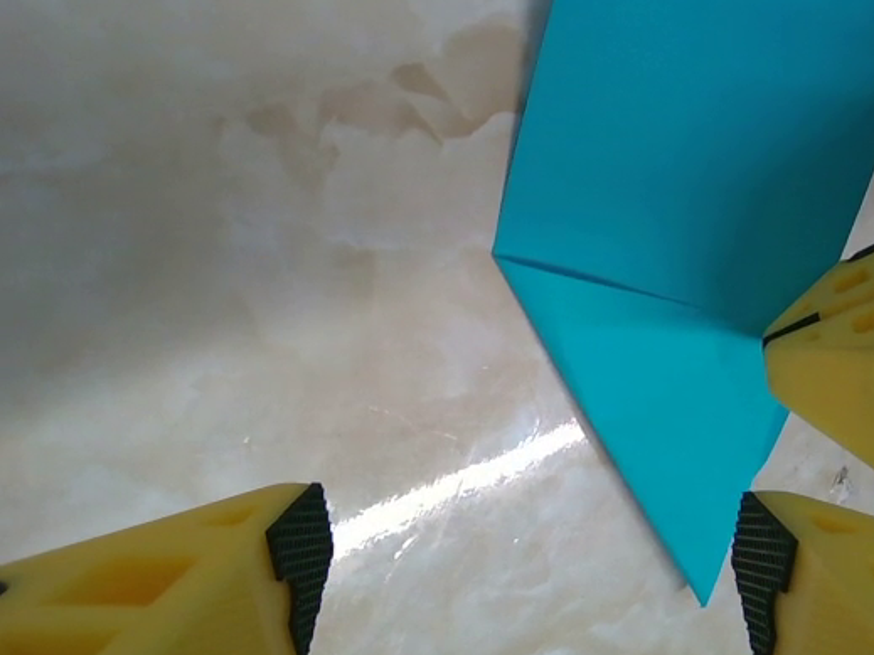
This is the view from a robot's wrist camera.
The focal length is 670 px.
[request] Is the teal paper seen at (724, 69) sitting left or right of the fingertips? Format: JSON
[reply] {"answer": "right"}
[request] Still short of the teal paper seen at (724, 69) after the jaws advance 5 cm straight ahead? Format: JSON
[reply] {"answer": true}
